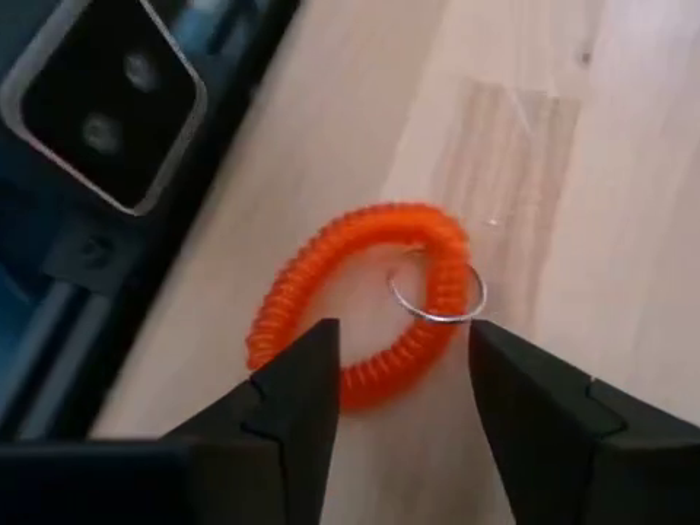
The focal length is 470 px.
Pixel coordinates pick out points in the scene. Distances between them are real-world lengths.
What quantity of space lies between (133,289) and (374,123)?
8.1 cm

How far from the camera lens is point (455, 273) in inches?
4.40

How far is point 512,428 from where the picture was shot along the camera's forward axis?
0.271 ft

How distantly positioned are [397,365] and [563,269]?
4.8cm

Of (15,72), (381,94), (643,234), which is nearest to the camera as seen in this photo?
(15,72)

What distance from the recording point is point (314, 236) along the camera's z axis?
0.128 metres

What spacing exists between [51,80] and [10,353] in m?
0.074

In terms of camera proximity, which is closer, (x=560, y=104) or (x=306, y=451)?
(x=306, y=451)

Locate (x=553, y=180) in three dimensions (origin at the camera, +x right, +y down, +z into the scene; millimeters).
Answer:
(54, -22, 124)

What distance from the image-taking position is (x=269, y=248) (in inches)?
5.07

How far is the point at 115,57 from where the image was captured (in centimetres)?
10.6

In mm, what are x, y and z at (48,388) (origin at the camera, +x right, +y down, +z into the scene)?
(-75, 31, 119)

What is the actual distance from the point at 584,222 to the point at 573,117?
3.2 cm

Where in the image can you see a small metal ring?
(439, 293)

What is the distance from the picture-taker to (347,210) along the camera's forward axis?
5.08 inches

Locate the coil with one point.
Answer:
[346, 312]

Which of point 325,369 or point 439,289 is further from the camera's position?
point 439,289

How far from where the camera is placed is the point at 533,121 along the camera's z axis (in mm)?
131

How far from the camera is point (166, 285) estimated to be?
0.425 ft
